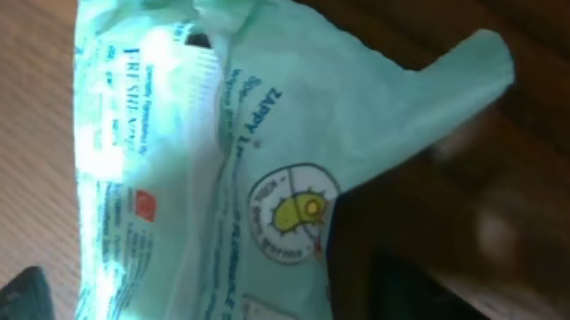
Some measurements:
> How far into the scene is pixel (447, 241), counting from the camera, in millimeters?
104 mm
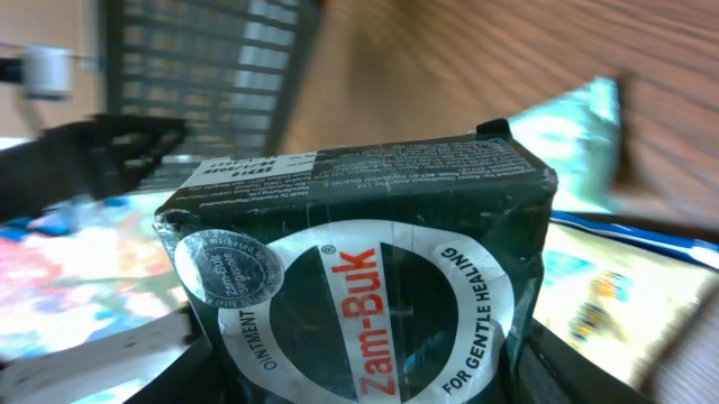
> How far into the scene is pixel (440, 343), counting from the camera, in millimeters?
63 mm
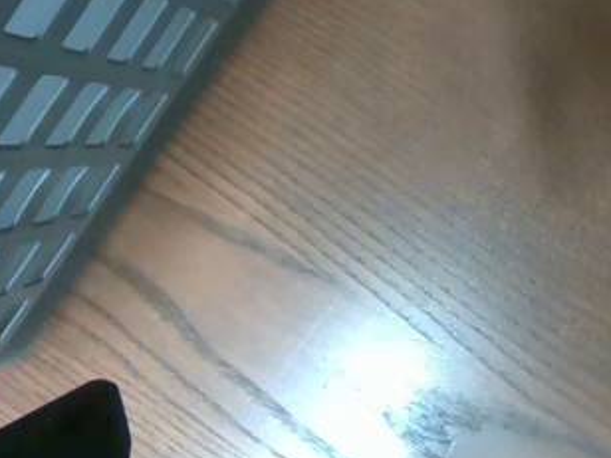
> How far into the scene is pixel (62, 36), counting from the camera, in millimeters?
202 mm
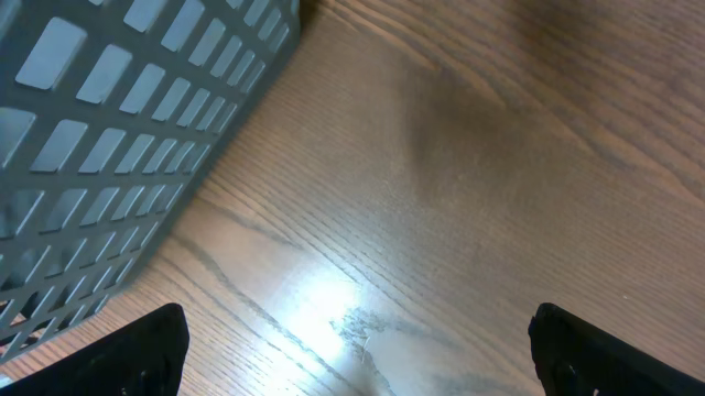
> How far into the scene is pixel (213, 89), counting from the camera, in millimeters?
228 mm
